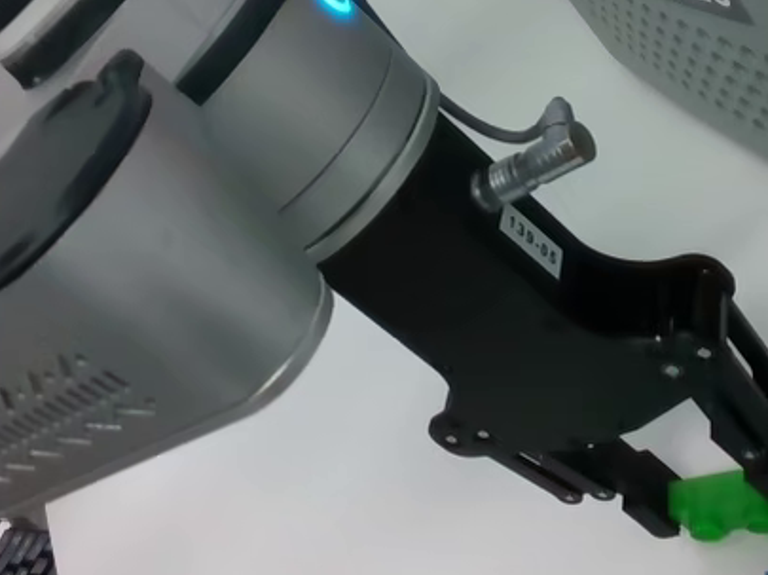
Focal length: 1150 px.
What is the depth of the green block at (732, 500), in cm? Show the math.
True size ≈ 1.5 cm
Endpoints: (729, 474), (737, 528)
Size in pixels = √((737 - 729)² + (528 - 474)²) = 55 px
Depth = focal length · true size / size in pixels = 1150 · 1.5 / 55 = 31.4 cm
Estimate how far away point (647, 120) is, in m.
0.451
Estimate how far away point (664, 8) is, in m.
0.344
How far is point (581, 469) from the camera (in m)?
0.303
